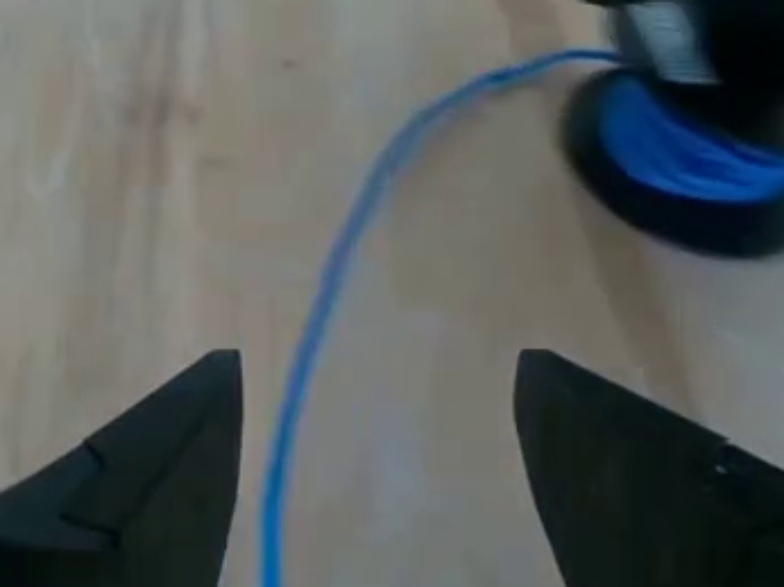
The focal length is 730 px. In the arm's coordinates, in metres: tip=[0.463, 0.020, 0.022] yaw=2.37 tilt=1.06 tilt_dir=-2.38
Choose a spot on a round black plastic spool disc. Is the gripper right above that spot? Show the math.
Round black plastic spool disc: at (717, 230)
Spot straight below the gripper: (365, 460)
Offset right in the image: about 0.084 m
Offset up in the image: about 0.058 m
Image right, in the arm's axes = (cos(yaw), sin(yaw)) = (cos(2.37), sin(2.37)) = (-0.717, 0.697)
Image up, in the arm's axes = (-sin(yaw), cos(yaw)) = (-0.697, -0.717)
Move = offset right * image right + offset up * image up = 0.084 * (-0.717, 0.697) + 0.058 * (-0.697, -0.717) = (-0.101, 0.017) m
Goal = tip + move = (0.463, 0.020) + (-0.101, 0.017) = (0.362, 0.037) m
Length of the move = sqrt((-0.101)^2 + 0.017^2) = 0.102 m
Lined up (within 0.02 m)? 0.102 >= 0.02, so no
